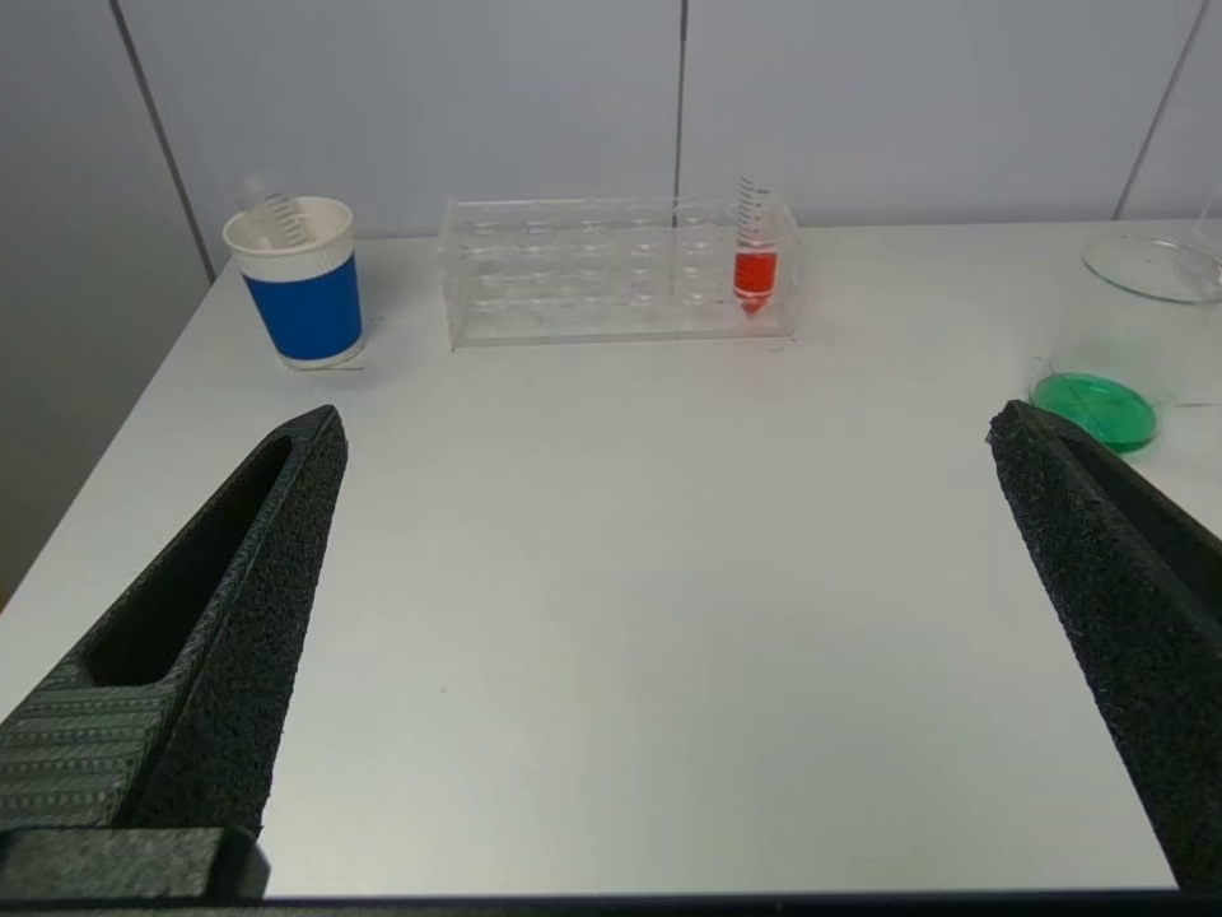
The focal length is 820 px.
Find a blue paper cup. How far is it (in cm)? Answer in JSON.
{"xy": [301, 278], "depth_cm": 49.6}
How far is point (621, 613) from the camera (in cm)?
39.1
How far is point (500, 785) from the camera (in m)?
0.328
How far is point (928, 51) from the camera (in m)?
0.619
